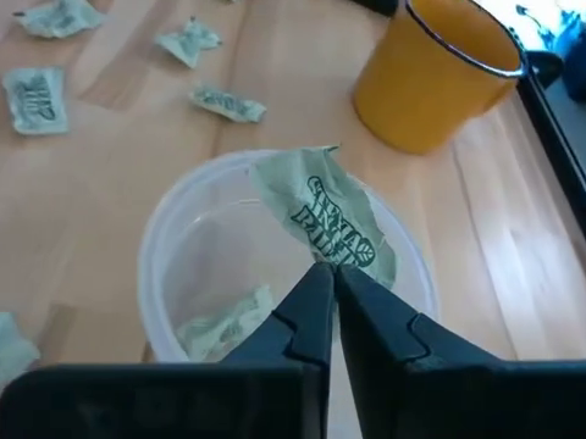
* **lens-to-point 23,74 distance:** 23.9 centimetres
* **point 166,218 depth value:** 13.1 centimetres
* **closest between point 95,238 and point 322,353:** Point 322,353
* **point 388,321 camera range:** 7.2 centimetres
* **depth of point 276,304:** 20.9 centimetres
* **point 78,150 depth (from camera):** 22.8 centimetres
